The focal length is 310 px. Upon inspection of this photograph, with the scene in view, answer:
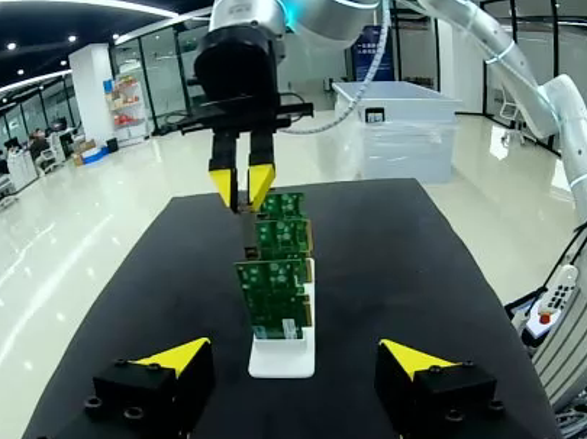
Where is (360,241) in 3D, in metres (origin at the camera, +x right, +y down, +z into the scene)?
(0.126, 0.041, 0.567)

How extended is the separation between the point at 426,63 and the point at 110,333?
19.538 feet

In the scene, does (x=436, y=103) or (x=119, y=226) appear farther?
(x=119, y=226)

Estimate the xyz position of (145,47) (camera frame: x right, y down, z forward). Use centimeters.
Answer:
(-296.6, -346.3, 487.6)

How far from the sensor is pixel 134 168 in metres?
4.030

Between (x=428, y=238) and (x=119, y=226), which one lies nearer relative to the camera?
(x=428, y=238)

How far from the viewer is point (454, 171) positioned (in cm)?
282.4

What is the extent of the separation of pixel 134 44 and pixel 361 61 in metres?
4.468

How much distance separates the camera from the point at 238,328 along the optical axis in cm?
40.8

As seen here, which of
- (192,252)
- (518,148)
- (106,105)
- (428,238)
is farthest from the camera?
(106,105)

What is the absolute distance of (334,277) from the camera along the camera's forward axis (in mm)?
483

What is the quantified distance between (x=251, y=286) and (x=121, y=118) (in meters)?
6.212

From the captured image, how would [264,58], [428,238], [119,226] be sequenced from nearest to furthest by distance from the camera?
1. [264,58]
2. [428,238]
3. [119,226]

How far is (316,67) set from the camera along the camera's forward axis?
488.9 centimetres

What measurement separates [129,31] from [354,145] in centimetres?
558.7

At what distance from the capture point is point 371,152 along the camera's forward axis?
7.902ft

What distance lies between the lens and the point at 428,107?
7.327 ft

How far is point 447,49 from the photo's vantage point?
14.198 ft

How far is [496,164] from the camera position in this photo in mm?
2971

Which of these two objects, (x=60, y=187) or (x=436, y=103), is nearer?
(x=436, y=103)

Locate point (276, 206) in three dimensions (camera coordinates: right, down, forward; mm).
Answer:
(-24, -18, 424)

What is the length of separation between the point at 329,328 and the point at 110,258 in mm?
2255

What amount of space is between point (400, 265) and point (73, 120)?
7.202 m
